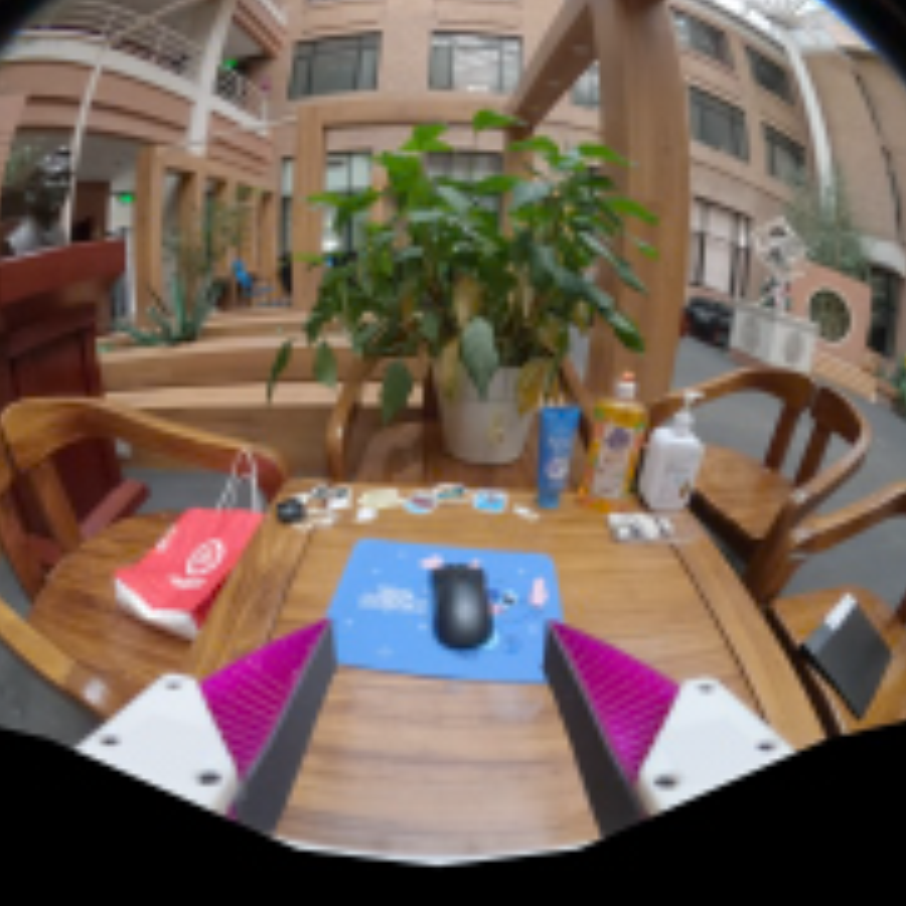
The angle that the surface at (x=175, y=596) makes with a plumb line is 73 degrees.
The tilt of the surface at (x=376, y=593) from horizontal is 1 degree.
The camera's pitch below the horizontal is 26 degrees.
